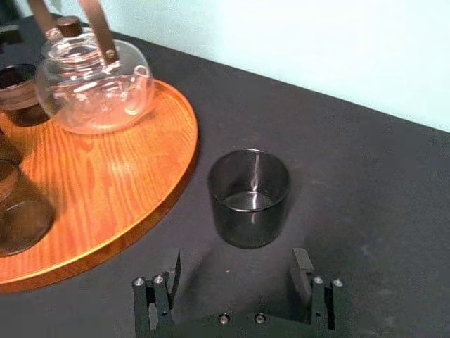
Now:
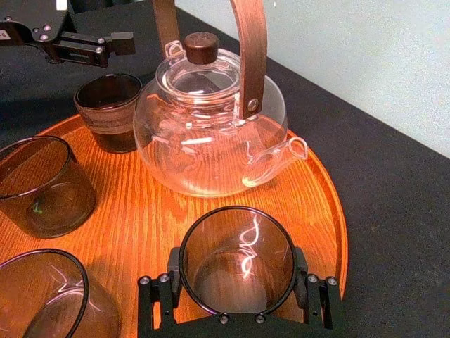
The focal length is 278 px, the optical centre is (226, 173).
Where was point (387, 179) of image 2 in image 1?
[230, 97]
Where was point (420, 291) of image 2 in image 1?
[245, 146]
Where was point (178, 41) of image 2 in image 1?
[55, 28]
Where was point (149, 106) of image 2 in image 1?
[45, 75]
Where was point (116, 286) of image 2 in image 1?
[49, 194]
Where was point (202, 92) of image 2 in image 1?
[79, 54]
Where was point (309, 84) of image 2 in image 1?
[179, 53]
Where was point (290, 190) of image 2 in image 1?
[165, 116]
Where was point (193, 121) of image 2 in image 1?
[78, 75]
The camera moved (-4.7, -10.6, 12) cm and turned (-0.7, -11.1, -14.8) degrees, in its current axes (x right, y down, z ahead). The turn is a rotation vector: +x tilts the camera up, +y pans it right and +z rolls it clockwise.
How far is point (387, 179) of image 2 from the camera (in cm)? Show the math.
Same point in image 1: (230, 97)
Lens distortion: small
Corrected for the turn = (230, 97) rotated by (0.7, 11.1, 14.8) degrees = (305, 102)
Shift in x = 305 − 387 = -82 px
Pixels from centre = 305 − 226 = 79 px
Depth = (focal length × move right − pixels from centre × move ahead) ÷ shift = (278 × (-4.7) − 79 × 12) ÷ (-82) = (-1306.6 − 948) ÷ (-82) = -2254.6 ÷ (-82) = 27.5 cm
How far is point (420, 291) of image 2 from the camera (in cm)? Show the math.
Same point in image 1: (245, 146)
Lens distortion: small
Corrected for the turn = (245, 146) rotated by (0.7, 11.1, 14.8) degrees = (307, 155)
Shift in y = 155 − 291 = -136 px
Pixels from centre = 155 − 173 = -18 px
Depth = (focal length × move down − pixels from centre × move ahead) ÷ shift = (278 × (-10.6) − (-18) × 12) ÷ (-136) = (-2946.8 − (-216)) ÷ (-136) = -2730.8 ÷ (-136) = 20.1 cm
